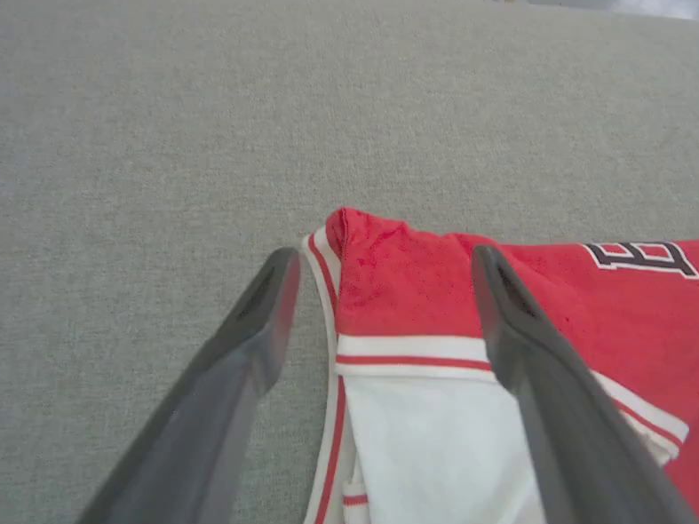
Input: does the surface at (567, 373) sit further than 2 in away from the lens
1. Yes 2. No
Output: 1. Yes
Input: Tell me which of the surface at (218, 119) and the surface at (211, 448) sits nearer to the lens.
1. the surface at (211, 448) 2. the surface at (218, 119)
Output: 1. the surface at (211, 448)
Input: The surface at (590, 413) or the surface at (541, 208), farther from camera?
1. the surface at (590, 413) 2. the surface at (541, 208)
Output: 2. the surface at (541, 208)
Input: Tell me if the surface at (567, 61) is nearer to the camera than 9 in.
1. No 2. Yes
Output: 1. No
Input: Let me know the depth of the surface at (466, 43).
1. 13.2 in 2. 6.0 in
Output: 1. 13.2 in
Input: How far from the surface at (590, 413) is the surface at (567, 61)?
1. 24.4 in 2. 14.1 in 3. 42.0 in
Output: 2. 14.1 in
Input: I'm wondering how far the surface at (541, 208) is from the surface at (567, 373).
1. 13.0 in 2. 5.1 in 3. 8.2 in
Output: 3. 8.2 in
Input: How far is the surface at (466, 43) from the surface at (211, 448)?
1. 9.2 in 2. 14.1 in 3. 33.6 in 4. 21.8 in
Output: 2. 14.1 in
